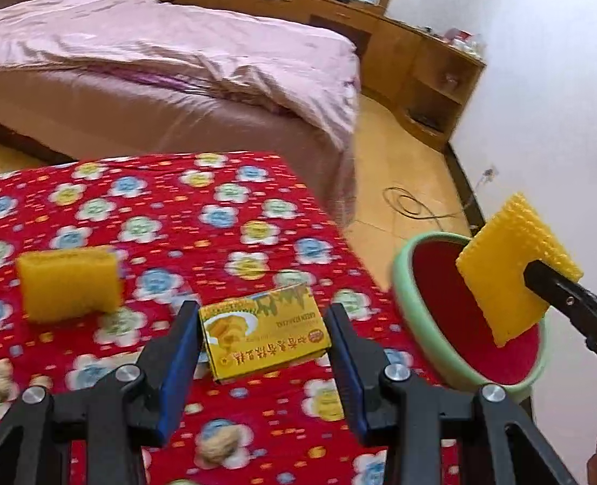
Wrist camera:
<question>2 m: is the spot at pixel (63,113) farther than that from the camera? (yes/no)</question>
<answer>No</answer>
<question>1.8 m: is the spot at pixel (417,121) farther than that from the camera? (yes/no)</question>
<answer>Yes</answer>
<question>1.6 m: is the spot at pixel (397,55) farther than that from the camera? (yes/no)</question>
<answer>Yes</answer>
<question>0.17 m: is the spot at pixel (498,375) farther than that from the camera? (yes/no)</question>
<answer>Yes</answer>
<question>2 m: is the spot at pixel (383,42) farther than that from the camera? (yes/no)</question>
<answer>Yes</answer>
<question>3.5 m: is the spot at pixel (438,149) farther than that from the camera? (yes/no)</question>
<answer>No</answer>
